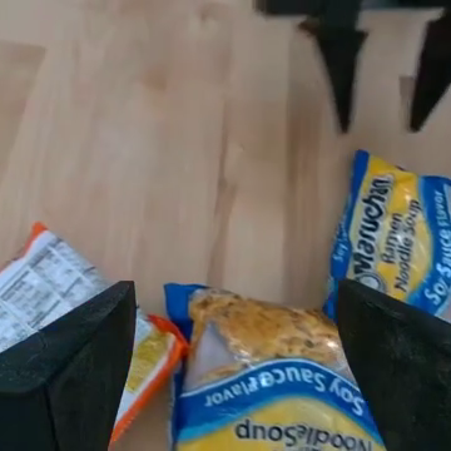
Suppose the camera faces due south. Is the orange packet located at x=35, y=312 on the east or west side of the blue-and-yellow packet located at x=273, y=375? east
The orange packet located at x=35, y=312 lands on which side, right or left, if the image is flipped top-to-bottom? left
